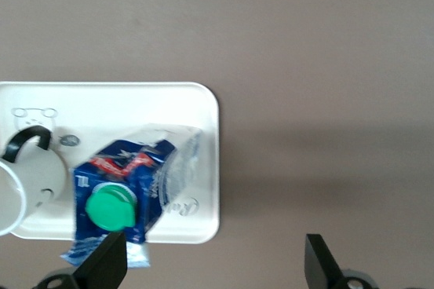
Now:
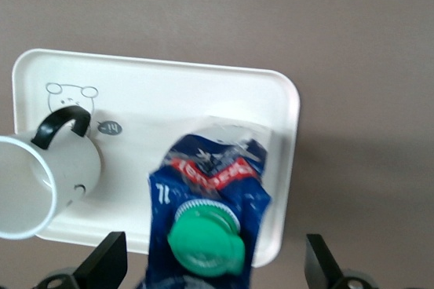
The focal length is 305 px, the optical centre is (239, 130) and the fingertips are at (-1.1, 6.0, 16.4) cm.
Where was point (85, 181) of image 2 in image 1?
[52, 186]
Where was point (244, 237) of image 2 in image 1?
[138, 205]
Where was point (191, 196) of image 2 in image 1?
[101, 181]
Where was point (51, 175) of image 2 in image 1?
[20, 183]
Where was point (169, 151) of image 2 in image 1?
[97, 153]
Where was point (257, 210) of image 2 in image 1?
[144, 185]
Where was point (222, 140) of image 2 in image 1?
[142, 141]
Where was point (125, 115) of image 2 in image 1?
[81, 129]
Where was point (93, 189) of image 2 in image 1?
[61, 192]
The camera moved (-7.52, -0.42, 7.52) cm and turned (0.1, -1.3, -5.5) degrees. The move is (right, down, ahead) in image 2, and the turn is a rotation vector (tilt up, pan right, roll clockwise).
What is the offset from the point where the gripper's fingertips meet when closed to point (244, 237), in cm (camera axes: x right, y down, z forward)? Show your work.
In image 1: (138, 205)
Lens distortion: small
Without the rotation = (138, 205) rotated by (-0.1, 1.3, 5.5) degrees = (139, 195)
Shift in x = 139 - 244 = -105 px
Pixels from centre = 139 - 239 = -100 px
Depth = (focal length * move right - pixels from centre * move ahead) / shift = (305 * (-7.52) - (-100) * 7.52) / (-105) = (-2293.6 - (-752)) / (-105) = -1541.6 / (-105) = 14.7 cm
Right of the camera = (x - centre x) * depth / focal length = (244 - 239) * 14.7 / 305 = 0.2 cm
Down from the camera = (y - centre y) * depth / focal length = (237 - 130) * 14.7 / 305 = 5.2 cm
From the fingertips = (right, down, depth) - fingertips = (0.2, 5.2, 14.7) - (-1.1, 6.0, 16.4) = (1.3, -0.8, -1.7) cm
Is that point where the fingertips would close? yes
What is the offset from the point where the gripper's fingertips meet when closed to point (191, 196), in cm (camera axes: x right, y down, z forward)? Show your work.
In image 1: (101, 181)
Lens distortion: small
Without the rotation = (101, 181) rotated by (-0.1, 1.3, 5.5) degrees = (105, 168)
Shift in x = 105 - 191 = -86 px
Pixels from centre = 105 - 239 = -134 px
Depth = (focal length * move right - pixels from centre * move ahead) / shift = (305 * (-7.52) - (-134) * 7.52) / (-86) = (-2293.6 - (-1007.68)) / (-86) = -1285.92 / (-86) = 15.0 cm
Right of the camera = (x - centre x) * depth / focal length = (191 - 239) * 15.0 / 305 = -2.4 cm
Down from the camera = (y - centre y) * depth / focal length = (196 - 130) * 15.0 / 305 = 3.2 cm
From the fingertips = (right, down, depth) - fingertips = (-2.4, 3.2, 15.0) - (-1.1, 6.0, 16.4) = (-1.3, -2.8, -1.4) cm
Is that point where the fingertips would close? no
